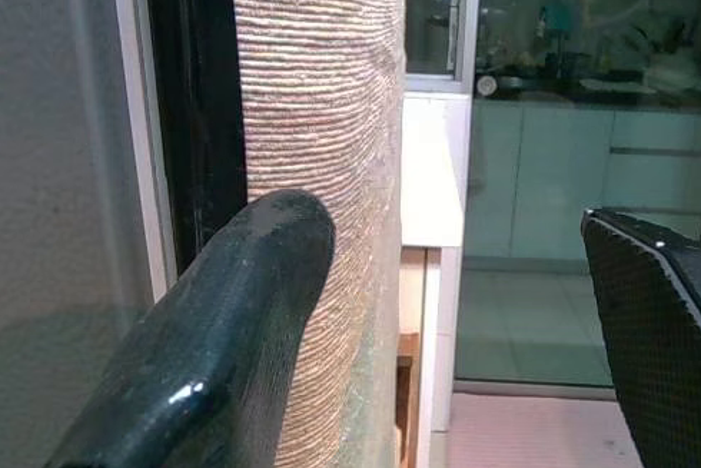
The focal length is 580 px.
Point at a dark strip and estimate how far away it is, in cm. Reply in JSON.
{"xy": [188, 37], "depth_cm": 10.1}
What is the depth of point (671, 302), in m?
0.072
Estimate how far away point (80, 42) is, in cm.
10.2
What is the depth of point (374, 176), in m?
0.142
